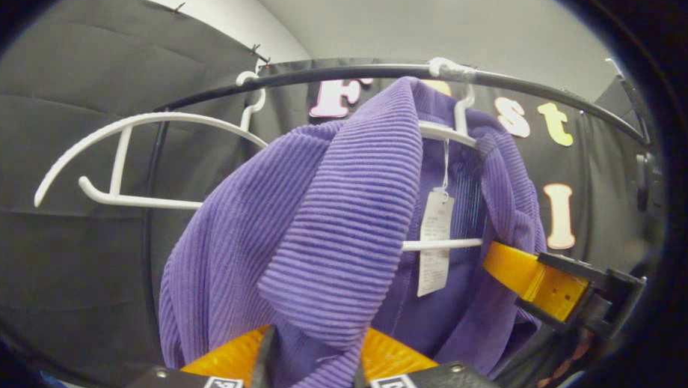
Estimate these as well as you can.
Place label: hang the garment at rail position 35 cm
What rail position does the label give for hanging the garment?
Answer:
The label gives a rail position of 35 cm.
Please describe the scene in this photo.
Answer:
A purple garment hangs from a white hanger on a curved-looking black rail, with an empty hanger to its left. Orange and black gripper parts reach in from the bottom and right edges. Behind them is a dark backdrop decorated with colourful letters.
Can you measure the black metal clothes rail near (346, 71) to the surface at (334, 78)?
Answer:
About 1.7 centimetres
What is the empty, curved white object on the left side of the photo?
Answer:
It is a white clothes hanger.
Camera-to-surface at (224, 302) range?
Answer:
About 9.5 centimetres
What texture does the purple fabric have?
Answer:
Ribbed, like corduroy
